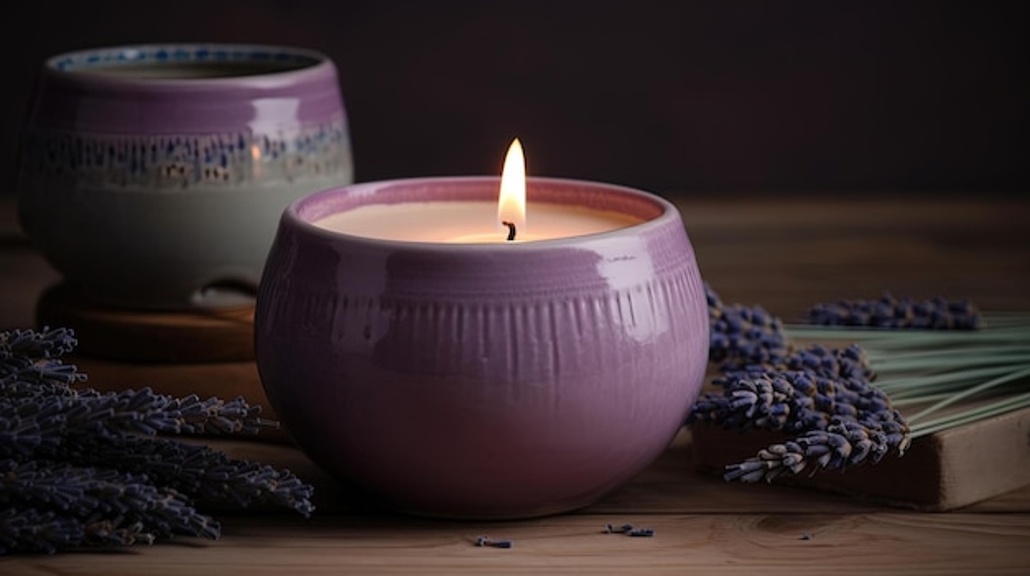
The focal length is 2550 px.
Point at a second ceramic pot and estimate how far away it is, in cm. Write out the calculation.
Position in the image: (176, 167)
Edges: (22, 222), (341, 104)
Apparent size = sqrt((341 - 22)^2 + (222 - 104)^2) = 340 px
Real size: about 9.9 cm
Distance from the camera = focal length * real size / apparent size = 2550 * 9.9 / 340 = 74.2 cm
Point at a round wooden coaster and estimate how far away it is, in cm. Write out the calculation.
Position in the image: (150, 329)
Edges: (37, 316), (252, 343)
Apparent size = sqrt((252 - 37)^2 + (343 - 316)^2) = 217 px
Real size: about 6.3 cm
Distance from the camera = focal length * real size / apparent size = 2550 * 6.3 / 217 = 74.0 cm
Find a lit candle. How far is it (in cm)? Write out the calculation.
Position in the image: (479, 214)
Edges: (315, 221), (637, 218)
Apparent size = sqrt((637 - 315)^2 + (221 - 218)^2) = 322 px
Real size: about 8.6 cm
Distance from the camera = focal length * real size / apparent size = 2550 * 8.6 / 322 = 68.1 cm
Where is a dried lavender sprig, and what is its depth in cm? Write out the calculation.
Position in the image: (191, 471)
Edges: (63, 445), (310, 497)
Apparent size = sqrt((310 - 63)^2 + (497 - 445)^2) = 252 px
Real size: about 6.2 cm
Distance from the camera = focal length * real size / apparent size = 2550 * 6.2 / 252 = 62.7 cm
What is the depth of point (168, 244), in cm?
73.9
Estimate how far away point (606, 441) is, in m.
0.626
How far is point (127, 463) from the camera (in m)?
0.626
